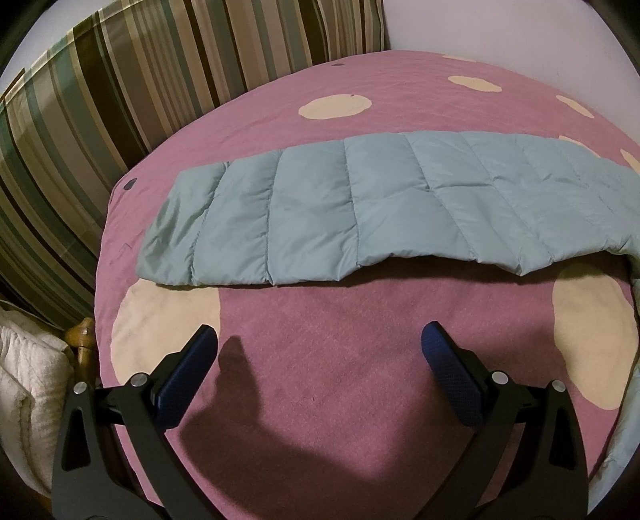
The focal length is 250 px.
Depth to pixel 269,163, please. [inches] 6.8 in.
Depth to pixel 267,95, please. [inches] 16.0 in.
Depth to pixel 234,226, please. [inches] 5.6 in.
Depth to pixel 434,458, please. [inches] 2.5 in.
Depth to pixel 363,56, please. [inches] 21.5 in.
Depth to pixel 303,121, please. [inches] 10.5 in.
